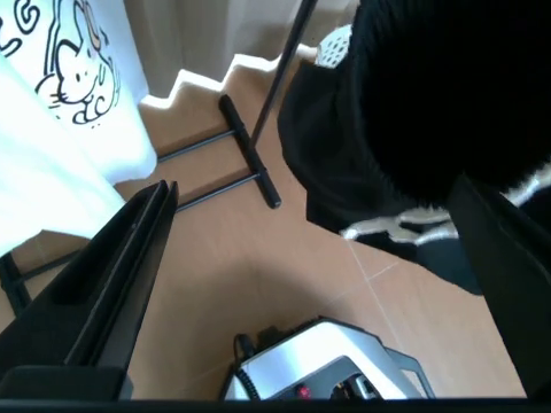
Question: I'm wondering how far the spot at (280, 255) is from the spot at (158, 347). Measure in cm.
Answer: Close to 45.5 centimeters.

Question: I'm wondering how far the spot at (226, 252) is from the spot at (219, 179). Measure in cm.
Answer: Close to 23.9 centimeters.

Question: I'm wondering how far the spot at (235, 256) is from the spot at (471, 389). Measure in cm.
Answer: Close to 87.9 centimeters.

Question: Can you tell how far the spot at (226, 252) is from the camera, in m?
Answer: 1.190 meters from the camera.

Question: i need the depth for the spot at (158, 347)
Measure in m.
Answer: The camera is 1.096 meters from the spot at (158, 347).

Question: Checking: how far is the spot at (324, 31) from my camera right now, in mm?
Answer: That's 1235 millimeters.

